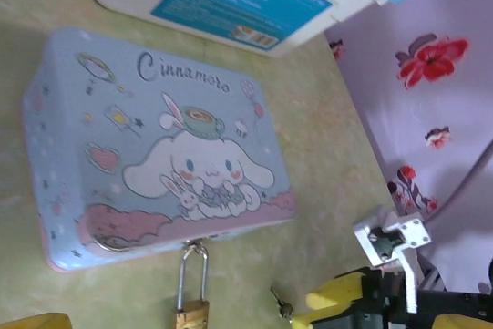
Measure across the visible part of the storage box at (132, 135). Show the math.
Physical size ~ 18.4 cm
Endpoints: (29, 157), (267, 107)
Apparent size = sqrt((267 - 29)**2 + (157 - 107)**2) = 243 px
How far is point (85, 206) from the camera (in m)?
0.172
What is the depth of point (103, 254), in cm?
17.9
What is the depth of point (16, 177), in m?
0.223
